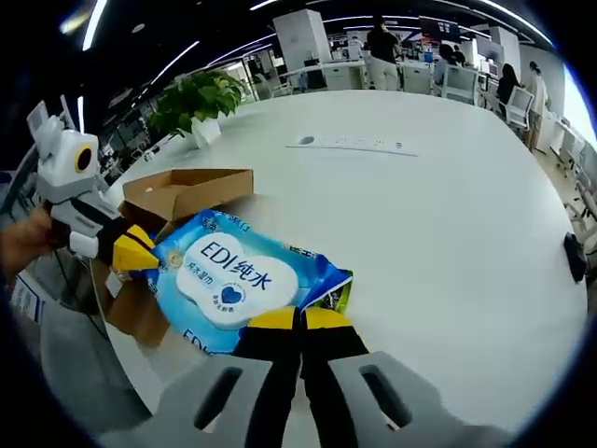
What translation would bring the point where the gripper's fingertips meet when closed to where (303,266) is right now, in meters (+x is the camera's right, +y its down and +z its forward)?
(-0.008, -0.021, 0.016)

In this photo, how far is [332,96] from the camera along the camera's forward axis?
0.708 meters

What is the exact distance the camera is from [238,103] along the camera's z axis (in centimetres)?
62.0

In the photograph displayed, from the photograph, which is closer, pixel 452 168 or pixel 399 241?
pixel 399 241

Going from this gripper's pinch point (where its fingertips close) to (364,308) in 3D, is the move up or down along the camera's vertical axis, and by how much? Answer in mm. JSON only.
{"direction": "down", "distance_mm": 30}

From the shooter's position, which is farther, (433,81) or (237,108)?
(433,81)

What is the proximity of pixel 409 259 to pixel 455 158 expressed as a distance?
268 millimetres

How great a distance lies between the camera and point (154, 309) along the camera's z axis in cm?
17.5

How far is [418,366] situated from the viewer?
11.5cm

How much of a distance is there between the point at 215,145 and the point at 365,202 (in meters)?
0.581

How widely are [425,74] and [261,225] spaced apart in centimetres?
286.5

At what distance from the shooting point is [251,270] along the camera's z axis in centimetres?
14.5

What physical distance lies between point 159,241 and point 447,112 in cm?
80.1

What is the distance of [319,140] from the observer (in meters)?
0.425

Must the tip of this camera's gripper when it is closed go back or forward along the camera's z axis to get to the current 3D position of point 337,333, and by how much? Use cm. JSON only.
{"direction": "back", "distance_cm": 5.0}

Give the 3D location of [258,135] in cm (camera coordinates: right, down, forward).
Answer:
(-12.4, -25.8, 54.9)

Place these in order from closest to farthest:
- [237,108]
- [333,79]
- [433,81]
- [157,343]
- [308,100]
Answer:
[157,343] < [308,100] < [237,108] < [433,81] < [333,79]

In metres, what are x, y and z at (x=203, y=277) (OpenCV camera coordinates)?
(-0.077, 0.046, 0.141)

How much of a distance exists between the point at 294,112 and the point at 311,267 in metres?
0.658

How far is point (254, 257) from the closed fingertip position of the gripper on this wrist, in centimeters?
6.2

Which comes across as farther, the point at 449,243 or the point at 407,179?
the point at 407,179

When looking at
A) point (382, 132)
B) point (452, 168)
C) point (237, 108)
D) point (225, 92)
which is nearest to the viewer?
point (452, 168)

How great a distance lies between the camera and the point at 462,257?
0.556ft

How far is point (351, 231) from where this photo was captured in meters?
0.238

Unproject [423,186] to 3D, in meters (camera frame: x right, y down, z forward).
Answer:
(0.192, -0.053, 0.257)

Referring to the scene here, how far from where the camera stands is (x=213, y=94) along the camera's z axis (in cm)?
49.5
